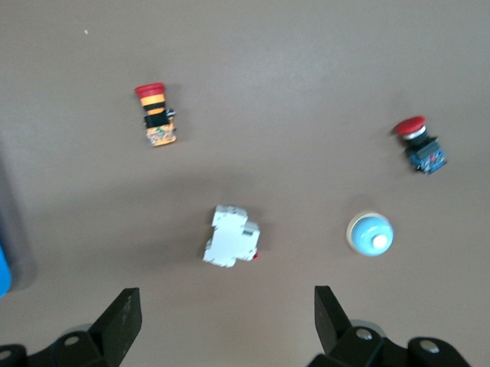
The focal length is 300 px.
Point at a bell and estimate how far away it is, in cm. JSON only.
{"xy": [370, 235], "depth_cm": 42.1}
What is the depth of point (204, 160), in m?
0.42
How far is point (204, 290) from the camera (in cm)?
46.0
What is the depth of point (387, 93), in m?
0.42
